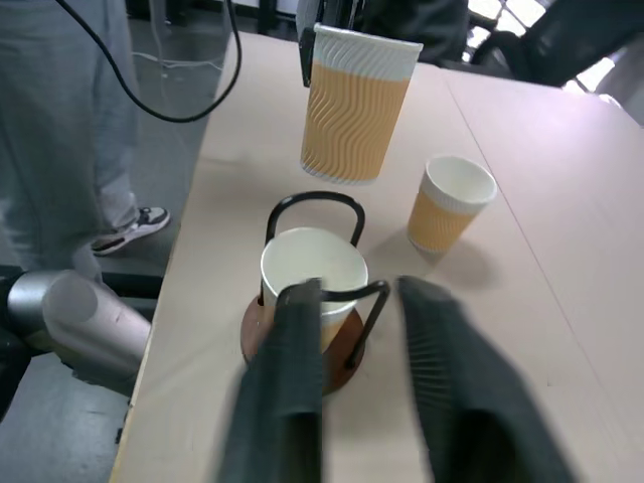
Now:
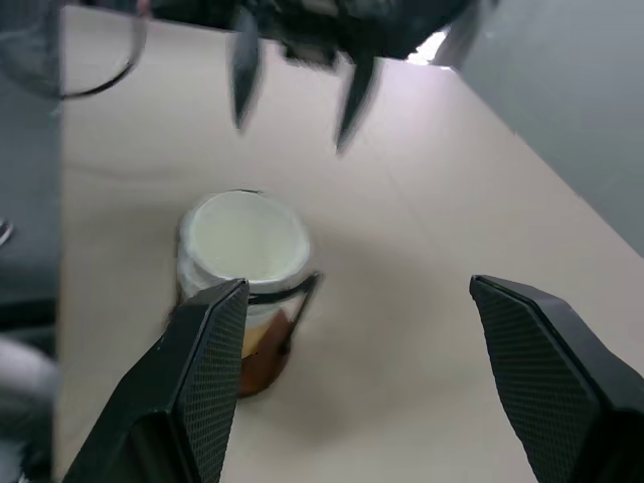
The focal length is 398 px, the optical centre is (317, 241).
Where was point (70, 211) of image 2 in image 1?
[194, 192]
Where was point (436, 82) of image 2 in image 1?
[592, 112]
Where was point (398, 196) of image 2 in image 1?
[514, 226]
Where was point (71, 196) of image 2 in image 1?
[198, 180]
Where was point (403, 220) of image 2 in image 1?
[512, 251]
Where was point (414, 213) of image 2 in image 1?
[528, 246]
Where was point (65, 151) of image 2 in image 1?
[203, 144]
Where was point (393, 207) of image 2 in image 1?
[505, 236]
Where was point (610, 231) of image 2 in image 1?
out of view
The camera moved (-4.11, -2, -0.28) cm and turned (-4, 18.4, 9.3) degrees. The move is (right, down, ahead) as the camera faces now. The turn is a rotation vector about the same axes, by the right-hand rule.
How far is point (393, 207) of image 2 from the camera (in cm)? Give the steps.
Match in image 1: (505, 236)
Lens distortion: small
Corrected for the turn = (505, 236) rotated by (4, -18.4, -9.3) degrees = (361, 192)
Parallax in x = 361 - 393 = -32 px
Pixels from centre = 361 - 317 = 44 px
Depth = (focal length * move right - pixels from centre * move ahead) / parallax = (398 * (-4.11) - 44 * (-0.28)) / (-32) = (-1635.78 - (-12.32)) / (-32) = -1623.46 / (-32) = 50.7 cm
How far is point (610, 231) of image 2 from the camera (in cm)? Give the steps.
Match in image 1: out of view, so can't triangulate
Depth by eye ~ 69.1 cm
